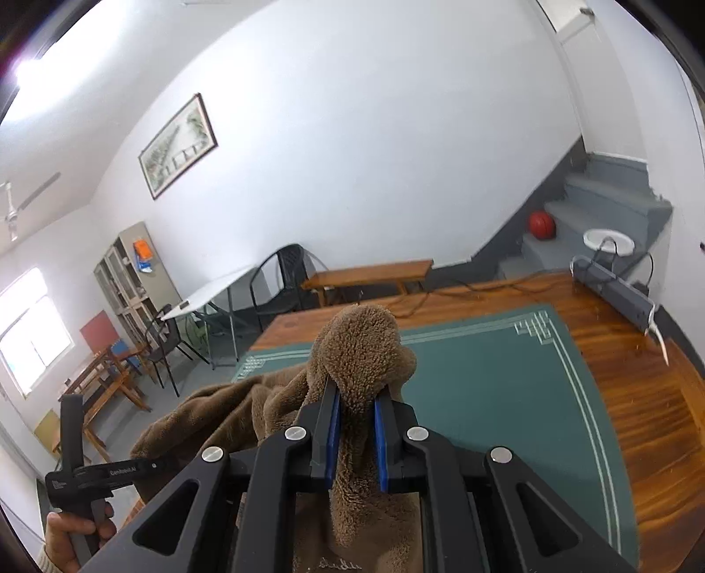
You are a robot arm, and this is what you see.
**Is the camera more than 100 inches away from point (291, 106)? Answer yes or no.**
No.

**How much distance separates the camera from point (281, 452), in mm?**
68

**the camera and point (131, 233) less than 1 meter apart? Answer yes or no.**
No.

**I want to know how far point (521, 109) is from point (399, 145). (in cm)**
94.0

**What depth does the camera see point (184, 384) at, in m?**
2.282

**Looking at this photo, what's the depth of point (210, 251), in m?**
2.458

